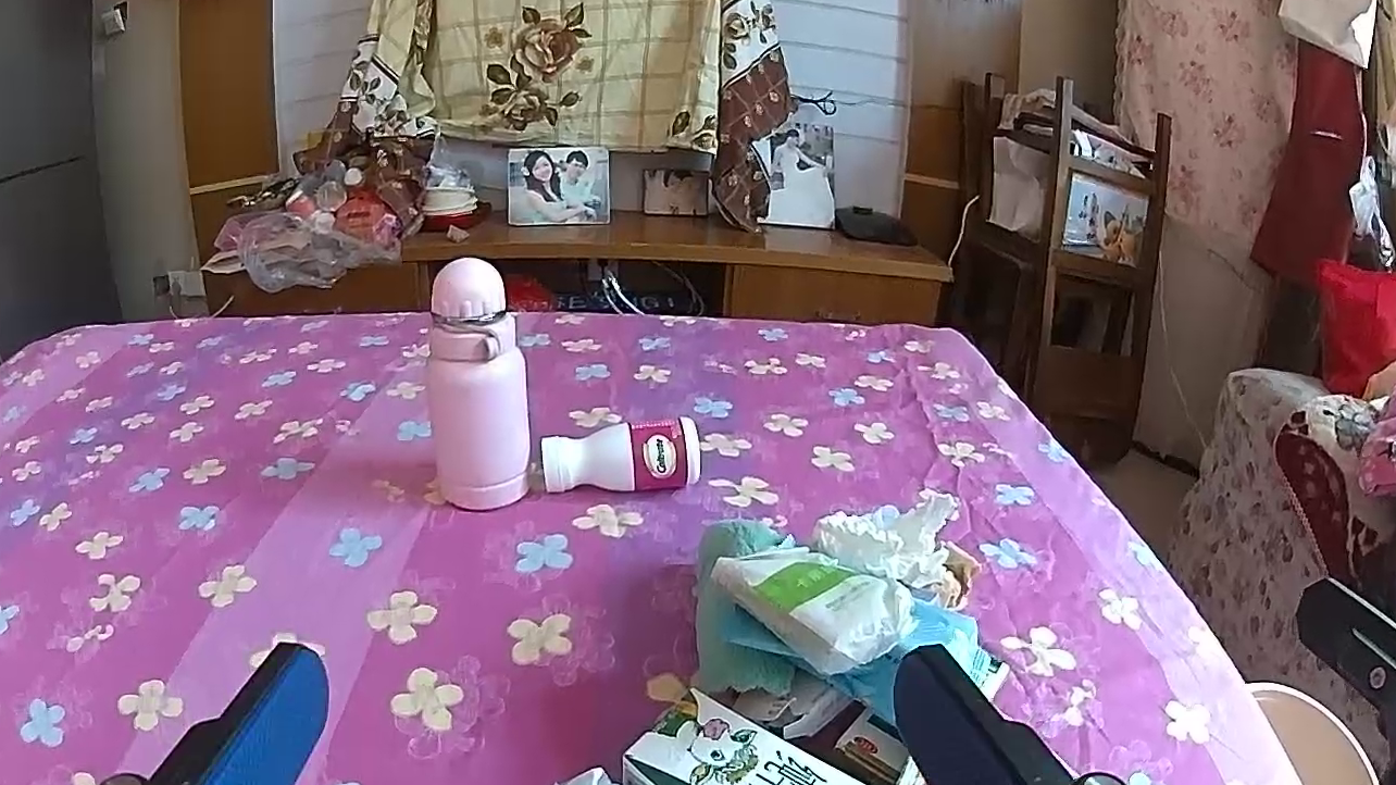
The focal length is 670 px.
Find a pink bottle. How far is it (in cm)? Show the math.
Position in the image: (477, 382)
Edge pixels: (468, 257), (485, 509)
Size in pixels = √((485 − 468)² + (509 − 257)²) = 253 px
Actual size ≈ 17.1 cm
Depth = focal length × actual size ÷ size in pixels = 670 × 17.1 ÷ 253 = 45.3 cm
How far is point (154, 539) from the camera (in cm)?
41.9
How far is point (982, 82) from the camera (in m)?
1.43
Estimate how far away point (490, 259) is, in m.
1.47
